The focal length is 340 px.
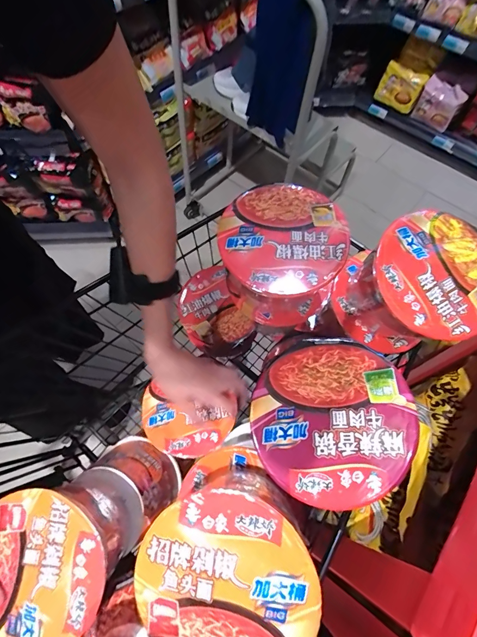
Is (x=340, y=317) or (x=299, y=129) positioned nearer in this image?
(x=340, y=317)

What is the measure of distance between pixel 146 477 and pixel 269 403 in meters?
0.261

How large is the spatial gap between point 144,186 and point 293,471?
0.967 ft

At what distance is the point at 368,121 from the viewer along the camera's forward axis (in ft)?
6.666

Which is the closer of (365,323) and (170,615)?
(170,615)

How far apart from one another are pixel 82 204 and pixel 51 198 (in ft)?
0.503

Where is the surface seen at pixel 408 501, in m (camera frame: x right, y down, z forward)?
(0.181, 0.195, 0.366)

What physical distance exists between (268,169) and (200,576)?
175.2 cm

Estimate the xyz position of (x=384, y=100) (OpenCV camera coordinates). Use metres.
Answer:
(0.826, -1.233, 1.906)

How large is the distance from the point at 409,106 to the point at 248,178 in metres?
0.934

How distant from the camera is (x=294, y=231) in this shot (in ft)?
1.274

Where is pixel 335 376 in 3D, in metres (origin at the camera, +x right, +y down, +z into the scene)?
(0.091, 0.054, 0.318)

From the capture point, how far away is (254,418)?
31.6 cm

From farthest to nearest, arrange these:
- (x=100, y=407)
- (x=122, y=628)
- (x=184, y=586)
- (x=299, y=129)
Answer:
(x=299, y=129) > (x=100, y=407) > (x=122, y=628) > (x=184, y=586)

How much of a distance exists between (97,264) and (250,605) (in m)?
1.348

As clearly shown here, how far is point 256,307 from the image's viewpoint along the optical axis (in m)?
0.461

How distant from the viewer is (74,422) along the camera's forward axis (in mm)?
700

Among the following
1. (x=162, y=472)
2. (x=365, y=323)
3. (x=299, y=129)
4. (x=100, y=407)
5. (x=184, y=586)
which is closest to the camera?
(x=184, y=586)

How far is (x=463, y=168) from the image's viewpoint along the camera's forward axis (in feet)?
5.772

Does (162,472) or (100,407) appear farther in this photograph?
(100,407)

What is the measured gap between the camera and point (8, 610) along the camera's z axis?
32.2 centimetres

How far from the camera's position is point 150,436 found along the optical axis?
51.5 cm

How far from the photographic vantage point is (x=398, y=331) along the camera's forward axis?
401 mm
